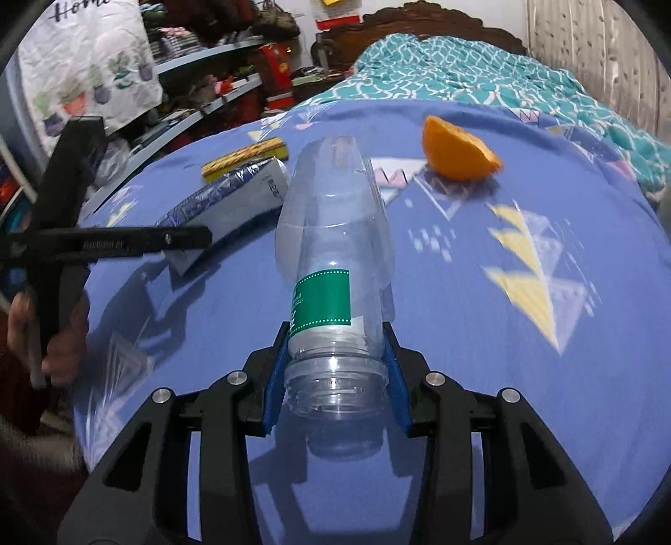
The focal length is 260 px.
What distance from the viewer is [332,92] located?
69.8 cm

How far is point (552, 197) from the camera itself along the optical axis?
0.203 m

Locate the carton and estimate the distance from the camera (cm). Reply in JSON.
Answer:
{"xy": [234, 201], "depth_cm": 19.8}

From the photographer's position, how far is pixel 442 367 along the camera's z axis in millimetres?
126

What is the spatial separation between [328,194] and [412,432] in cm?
10.9

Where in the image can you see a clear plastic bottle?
(331,235)

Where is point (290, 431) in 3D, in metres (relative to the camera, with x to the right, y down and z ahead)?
(-0.024, 0.086, 0.116)

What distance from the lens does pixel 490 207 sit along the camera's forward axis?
20.5 cm

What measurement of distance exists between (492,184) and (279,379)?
0.269 meters

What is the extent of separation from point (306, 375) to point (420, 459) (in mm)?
76

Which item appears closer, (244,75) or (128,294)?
(128,294)

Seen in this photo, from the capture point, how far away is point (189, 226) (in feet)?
0.571

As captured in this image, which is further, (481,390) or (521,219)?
(521,219)

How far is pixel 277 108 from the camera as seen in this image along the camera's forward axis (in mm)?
1778

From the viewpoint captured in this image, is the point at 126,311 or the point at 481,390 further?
the point at 126,311

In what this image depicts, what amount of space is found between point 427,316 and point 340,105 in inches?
20.20

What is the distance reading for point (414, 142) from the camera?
1.039 feet

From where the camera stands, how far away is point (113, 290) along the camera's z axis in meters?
0.217

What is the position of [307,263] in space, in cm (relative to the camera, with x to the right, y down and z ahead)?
(-1.3, -0.3, 11.4)
